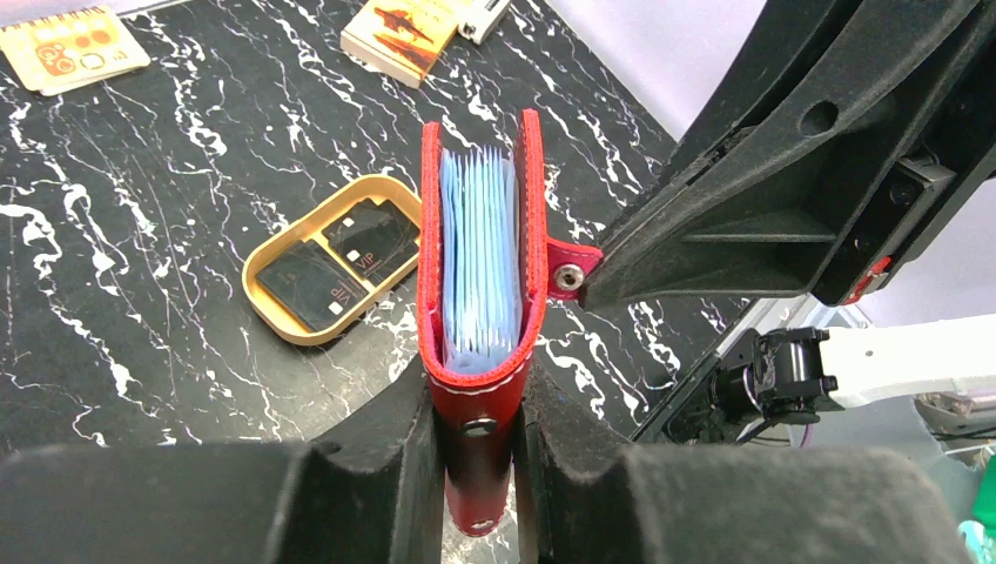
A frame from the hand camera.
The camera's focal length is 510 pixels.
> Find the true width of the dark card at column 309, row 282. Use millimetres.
Roughly 84 mm.
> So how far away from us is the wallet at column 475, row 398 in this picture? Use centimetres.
Roughly 8.7 cm.
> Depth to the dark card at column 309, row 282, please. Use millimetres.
Roughly 482 mm.
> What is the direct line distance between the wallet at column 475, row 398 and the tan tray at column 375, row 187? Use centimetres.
Roughly 48.5 cm.
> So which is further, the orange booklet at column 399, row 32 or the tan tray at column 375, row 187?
The orange booklet.
